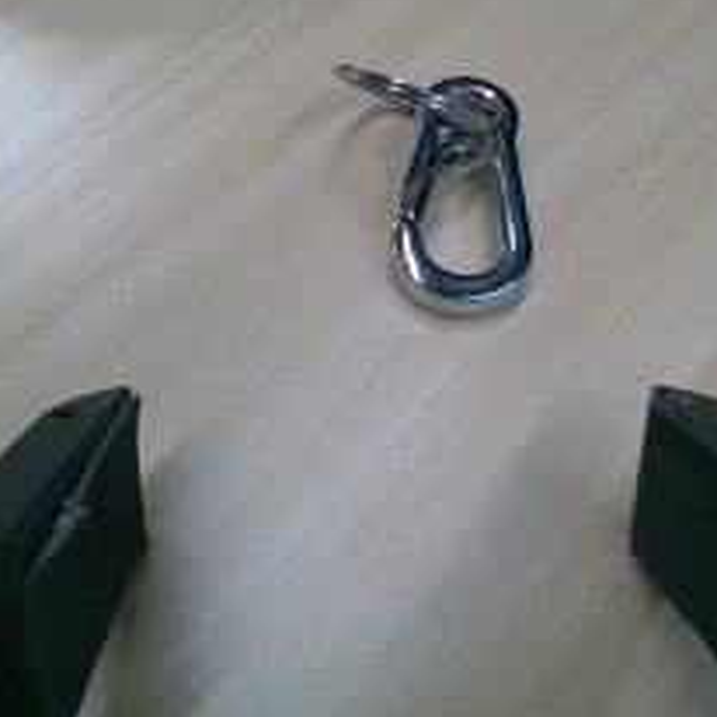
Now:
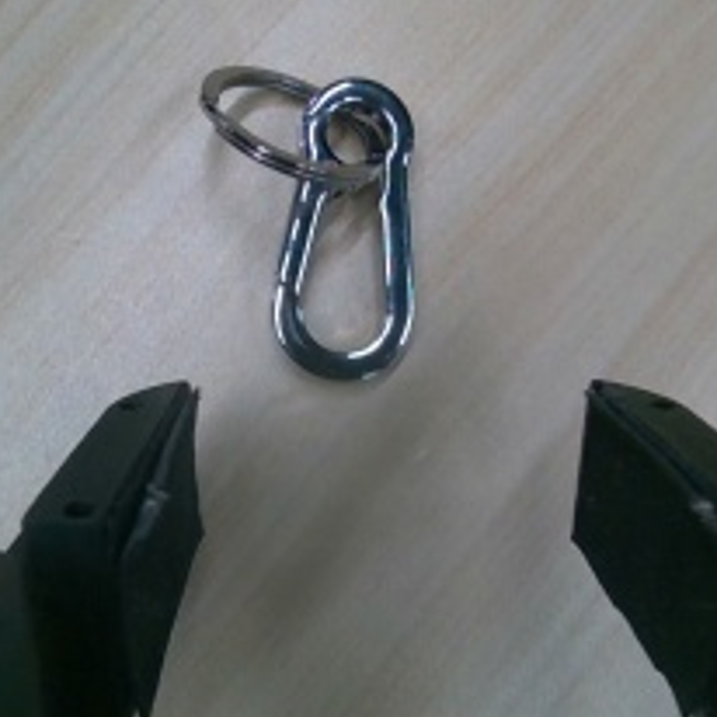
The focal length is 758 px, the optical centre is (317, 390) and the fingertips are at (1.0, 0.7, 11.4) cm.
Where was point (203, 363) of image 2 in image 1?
[322, 296]
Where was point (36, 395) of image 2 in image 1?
[134, 335]
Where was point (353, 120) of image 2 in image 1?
[465, 115]
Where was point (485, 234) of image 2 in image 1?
[593, 208]
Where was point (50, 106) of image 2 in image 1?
[201, 117]
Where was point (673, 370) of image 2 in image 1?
out of view
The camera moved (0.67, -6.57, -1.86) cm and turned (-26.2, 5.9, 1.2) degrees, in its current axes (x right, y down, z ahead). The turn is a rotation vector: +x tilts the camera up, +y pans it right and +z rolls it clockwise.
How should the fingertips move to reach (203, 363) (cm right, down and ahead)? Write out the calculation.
In image 1: (322, 296)
Lens distortion: small
Corrected for the turn = (322, 296) rotated by (26.2, -5.9, -1.2) degrees = (229, -109)
Shift in y = -109 - 363 = -472 px
Pixels from centre = -109 - 390 = -499 px
Depth = (focal length × move down - pixels from centre × move ahead) / shift = (758 × (-6.57) - (-499) × (-1.86)) / (-472) = (-4980.06 - 928.14) / (-472) = -5908.2 / (-472) = 12.5 cm
Right of the camera = (x - centre x) × depth / focal length = (203 - 317) × 12.5 / 758 = -1.9 cm
Down from the camera = (y - centre y) × depth / focal length = (363 - 390) × 12.5 / 758 = -0.4 cm
Offset = (right, down, depth) - fingertips = (-1.9, -0.4, 12.5) - (1.0, 0.7, 11.4) = (-2.9, -1.1, 1.1) cm
Between the fingers? maybe
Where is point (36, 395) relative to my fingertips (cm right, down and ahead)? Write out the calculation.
In image 1: (134, 335)
Lens distortion: small
Corrected for the turn = (134, 335) rotated by (26.2, -5.9, -1.2) degrees = (6, -57)
Shift in y = -57 - 395 = -452 px
Pixels from centre = -57 - 390 = -447 px
Depth = (focal length × move down - pixels from centre × move ahead) / shift = (758 × (-6.57) - (-447) × (-1.86)) / (-452) = (-4980.06 - 831.42) / (-452) = -5811.48 / (-452) = 12.9 cm
Right of the camera = (x - centre x) × depth / focal length = (36 - 317) × 12.9 / 758 = -4.8 cm
Down from the camera = (y - centre y) × depth / focal length = (395 - 390) × 12.9 / 758 = 0.1 cm
Offset = (right, down, depth) - fingertips = (-4.8, 0.1, 12.9) - (1.0, 0.7, 11.4) = (-5.8, -0.6, 1.5) cm
Between the fingers? no
